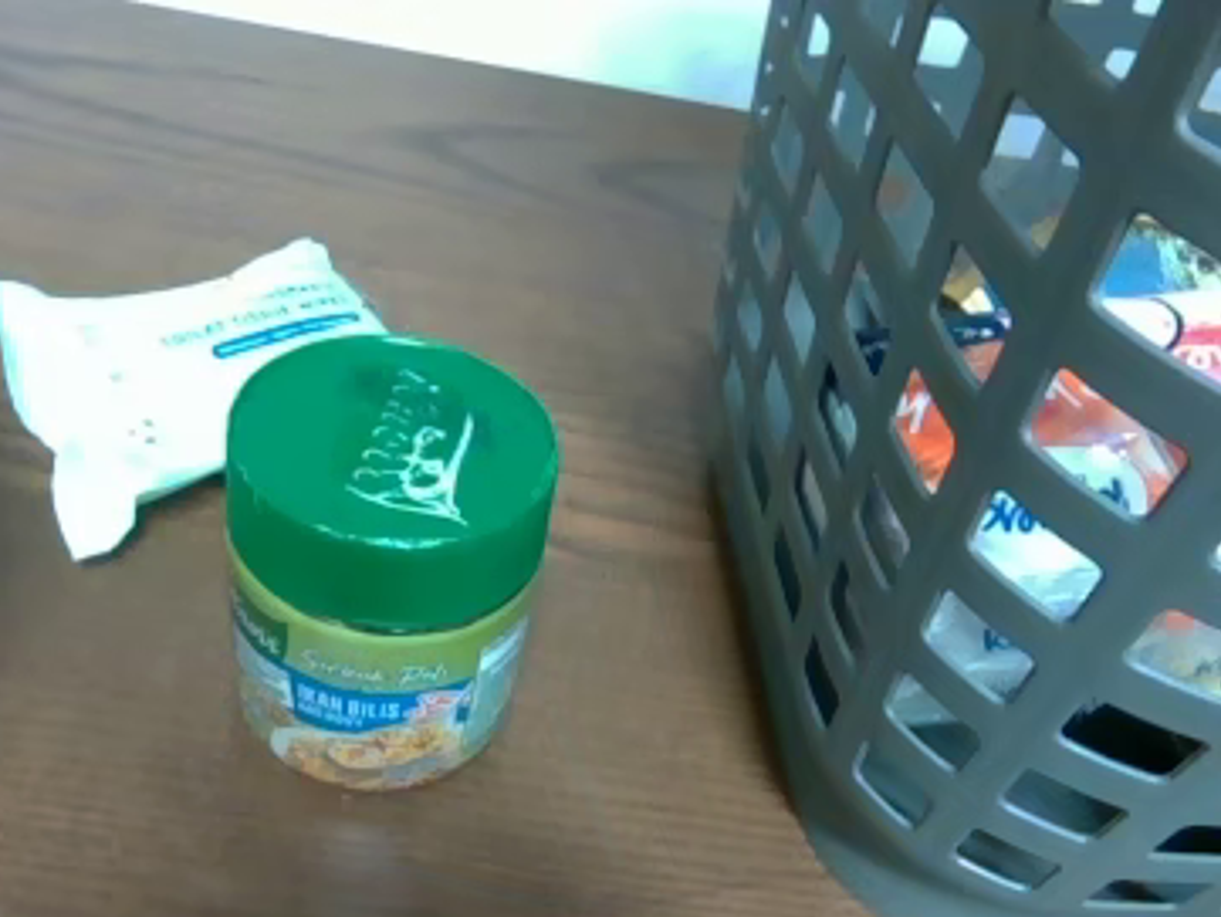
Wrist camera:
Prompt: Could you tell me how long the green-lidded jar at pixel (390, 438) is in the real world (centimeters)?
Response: 9.9

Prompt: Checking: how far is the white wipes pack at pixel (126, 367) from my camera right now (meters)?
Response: 0.289

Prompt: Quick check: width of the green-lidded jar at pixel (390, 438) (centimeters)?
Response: 6.0

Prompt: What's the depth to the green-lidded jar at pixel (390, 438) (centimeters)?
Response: 21.5

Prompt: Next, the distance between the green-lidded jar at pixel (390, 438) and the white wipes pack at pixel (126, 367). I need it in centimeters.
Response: 11.3

